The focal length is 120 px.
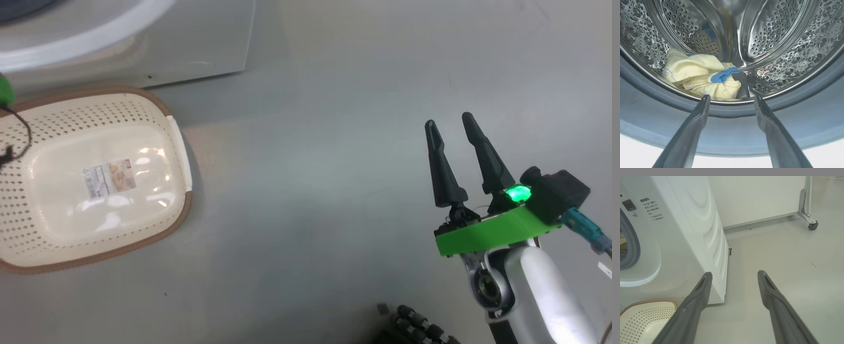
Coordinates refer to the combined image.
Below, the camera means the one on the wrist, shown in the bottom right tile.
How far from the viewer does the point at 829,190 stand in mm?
1174

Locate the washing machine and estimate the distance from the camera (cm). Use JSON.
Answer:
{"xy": [679, 234], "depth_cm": 27.7}

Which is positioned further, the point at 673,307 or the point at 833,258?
the point at 833,258

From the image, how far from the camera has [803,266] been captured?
0.57 metres

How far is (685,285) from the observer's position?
1.371ft

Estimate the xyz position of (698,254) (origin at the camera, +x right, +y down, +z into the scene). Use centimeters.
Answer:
(-9.7, -1.5, 33.3)

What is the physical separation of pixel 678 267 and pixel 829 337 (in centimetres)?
52.3

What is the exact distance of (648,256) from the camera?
0.35m

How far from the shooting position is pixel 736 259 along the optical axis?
0.74 meters

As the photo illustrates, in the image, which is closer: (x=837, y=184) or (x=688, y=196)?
(x=688, y=196)

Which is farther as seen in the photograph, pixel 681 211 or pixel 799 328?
pixel 681 211

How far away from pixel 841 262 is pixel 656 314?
891mm

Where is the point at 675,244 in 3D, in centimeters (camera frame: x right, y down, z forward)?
(-14.5, -4.0, 29.7)

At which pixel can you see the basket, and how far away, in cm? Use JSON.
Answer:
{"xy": [649, 316], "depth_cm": 51.7}

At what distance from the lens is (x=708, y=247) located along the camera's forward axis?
42.3 cm

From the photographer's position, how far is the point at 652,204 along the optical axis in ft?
0.76

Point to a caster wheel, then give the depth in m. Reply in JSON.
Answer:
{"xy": [812, 226], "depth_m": 0.744}

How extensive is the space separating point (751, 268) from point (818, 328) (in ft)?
1.25

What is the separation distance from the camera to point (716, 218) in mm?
603

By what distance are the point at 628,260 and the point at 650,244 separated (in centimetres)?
11.9
